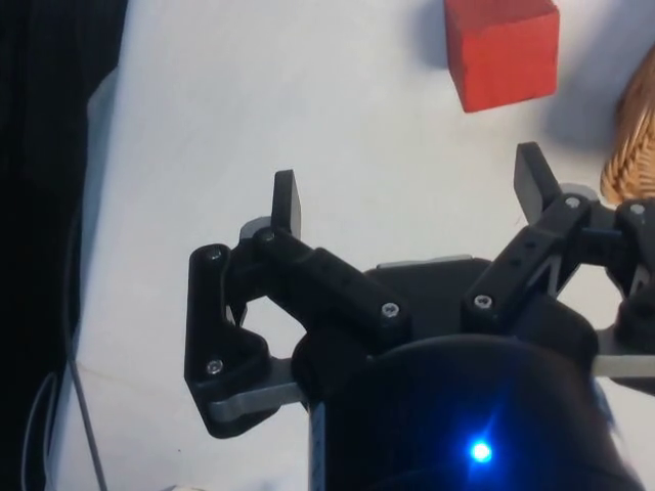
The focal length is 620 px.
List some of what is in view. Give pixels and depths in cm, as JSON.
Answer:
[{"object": "cube", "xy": [501, 49], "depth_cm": 32.3}]

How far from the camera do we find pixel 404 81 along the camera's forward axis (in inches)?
15.37

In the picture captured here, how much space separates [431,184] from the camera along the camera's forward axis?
0.45 meters

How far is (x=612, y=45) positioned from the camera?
1.248ft

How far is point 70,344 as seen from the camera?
0.56m

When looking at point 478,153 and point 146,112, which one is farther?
point 478,153

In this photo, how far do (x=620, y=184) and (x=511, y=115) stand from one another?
84mm

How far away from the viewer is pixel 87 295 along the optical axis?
0.52m

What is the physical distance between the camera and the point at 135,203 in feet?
1.47

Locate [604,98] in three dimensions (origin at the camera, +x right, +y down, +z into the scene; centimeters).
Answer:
(17.8, -10.3, 40.7)

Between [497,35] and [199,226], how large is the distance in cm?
25.3

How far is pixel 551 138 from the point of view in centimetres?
42.8

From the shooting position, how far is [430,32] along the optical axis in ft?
1.21

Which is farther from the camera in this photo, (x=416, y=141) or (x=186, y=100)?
(x=416, y=141)

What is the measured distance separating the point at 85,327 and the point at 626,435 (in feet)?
2.02

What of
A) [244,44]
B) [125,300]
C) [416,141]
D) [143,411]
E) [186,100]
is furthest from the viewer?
[143,411]

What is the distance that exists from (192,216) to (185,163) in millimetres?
49

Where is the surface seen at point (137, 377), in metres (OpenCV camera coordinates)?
(-0.184, 0.117, 0.601)
